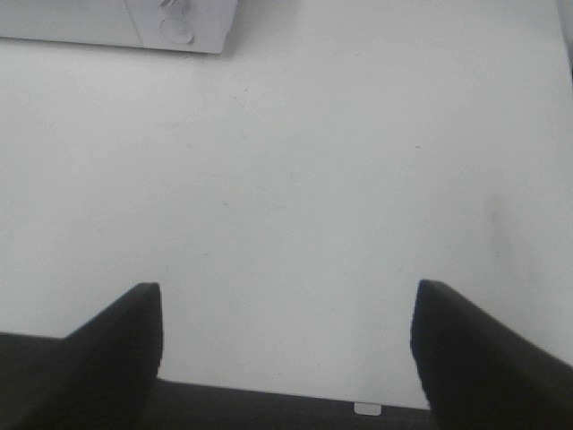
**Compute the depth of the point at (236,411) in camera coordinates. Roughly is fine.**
Approx. 15 inches

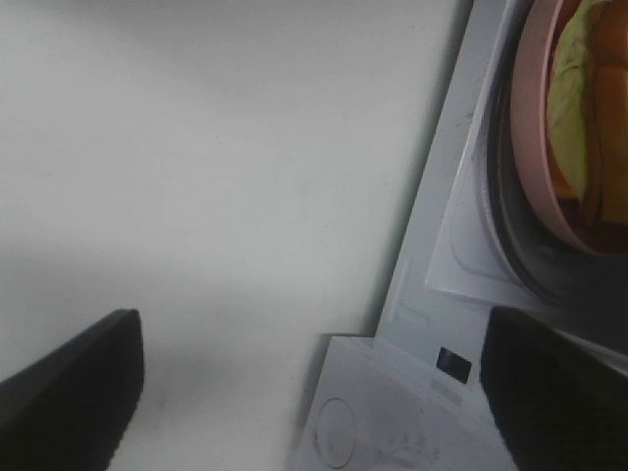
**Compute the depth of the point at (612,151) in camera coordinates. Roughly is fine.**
Approx. 12 inches

